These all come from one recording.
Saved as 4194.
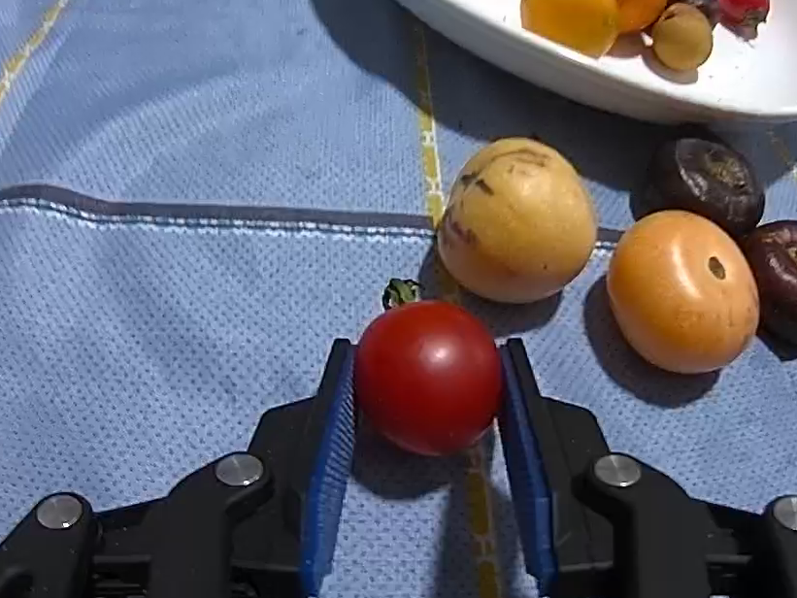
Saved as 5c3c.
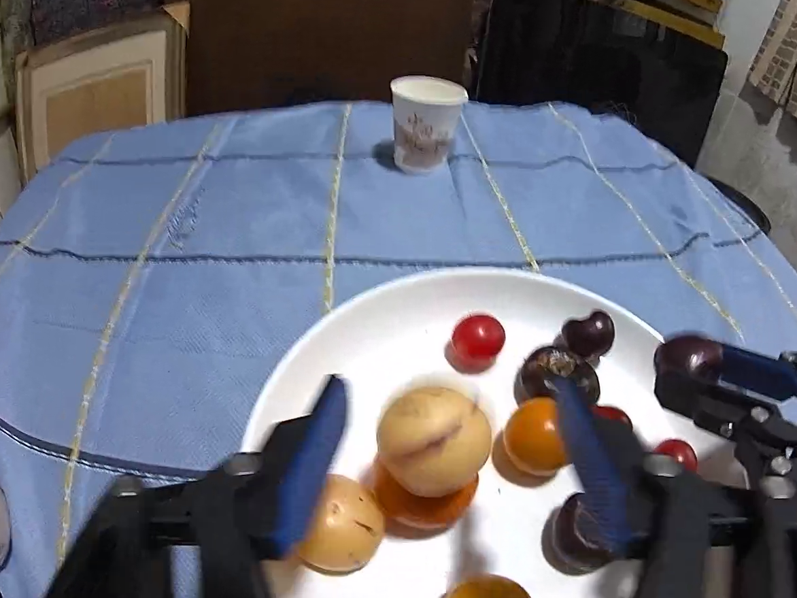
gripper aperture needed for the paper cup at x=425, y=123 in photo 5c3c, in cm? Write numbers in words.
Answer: Six centimetres
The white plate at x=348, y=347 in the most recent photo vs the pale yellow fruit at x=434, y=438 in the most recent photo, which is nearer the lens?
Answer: The pale yellow fruit
